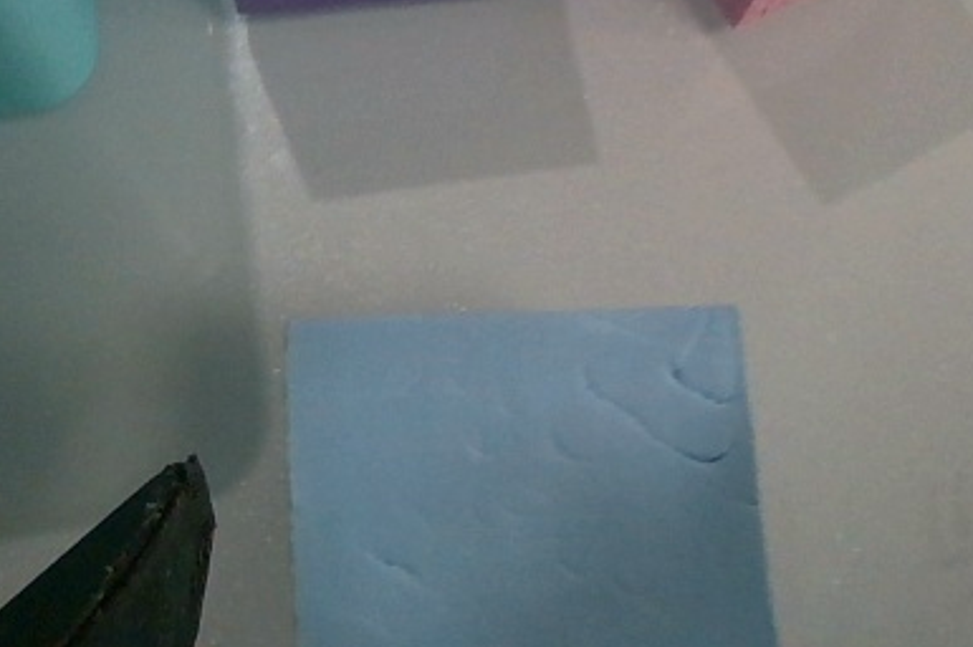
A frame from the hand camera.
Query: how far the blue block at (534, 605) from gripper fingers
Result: 3.0 centimetres
